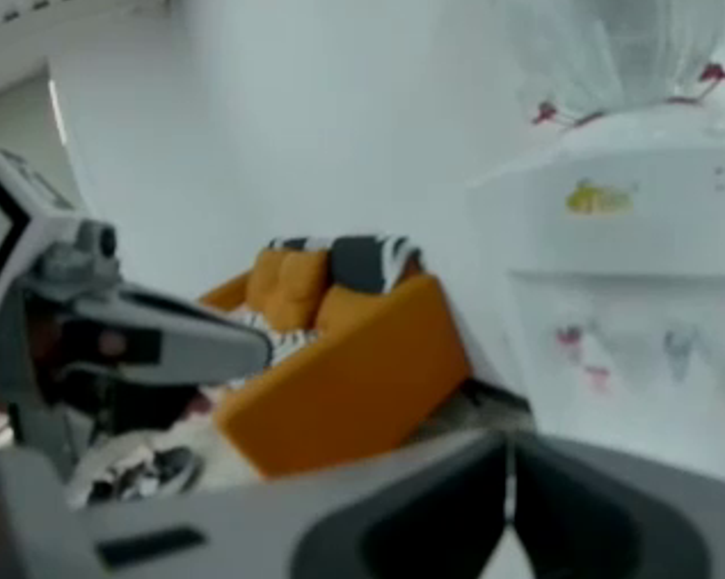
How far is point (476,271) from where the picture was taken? 86.1 cm
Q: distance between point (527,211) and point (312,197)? 136.0 cm
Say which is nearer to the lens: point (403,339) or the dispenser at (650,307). the dispenser at (650,307)
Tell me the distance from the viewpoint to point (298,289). 147.1 cm
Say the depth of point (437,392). 106.6 cm
